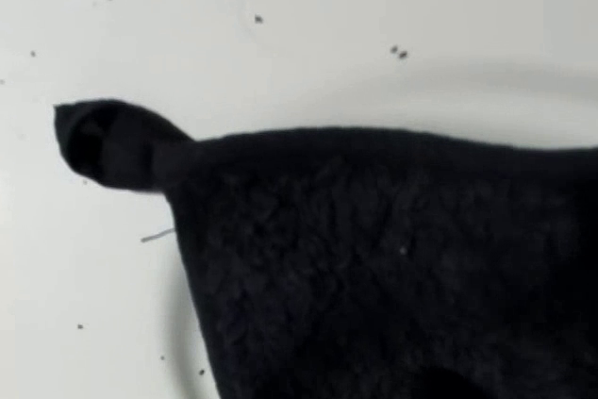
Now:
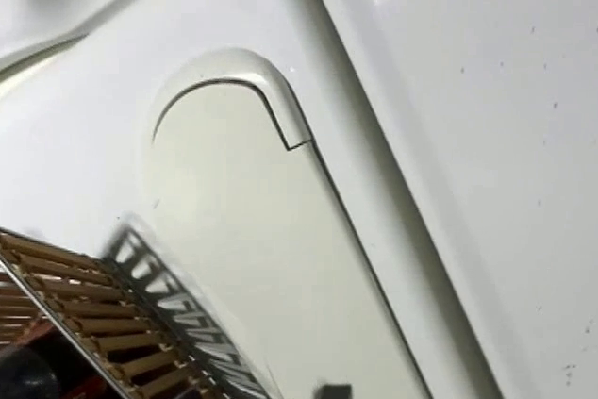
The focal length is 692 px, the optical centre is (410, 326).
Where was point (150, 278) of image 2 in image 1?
out of view
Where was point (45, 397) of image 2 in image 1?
out of view
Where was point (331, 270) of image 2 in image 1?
out of view
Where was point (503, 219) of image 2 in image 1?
out of view
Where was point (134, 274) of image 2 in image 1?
out of view
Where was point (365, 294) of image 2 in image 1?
out of view
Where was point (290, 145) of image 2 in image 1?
out of view
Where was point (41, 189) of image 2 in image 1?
out of view
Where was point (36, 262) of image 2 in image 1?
out of view
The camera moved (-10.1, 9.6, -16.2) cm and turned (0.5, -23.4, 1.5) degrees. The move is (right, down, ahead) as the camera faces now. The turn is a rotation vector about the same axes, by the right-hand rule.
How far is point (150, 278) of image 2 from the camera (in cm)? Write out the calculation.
Match in image 1: out of view, so can't triangulate
Estimated depth ≈ 50.1 cm
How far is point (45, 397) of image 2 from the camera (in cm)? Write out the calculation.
Match in image 1: out of view, so can't triangulate
Estimated depth ≈ 43.8 cm
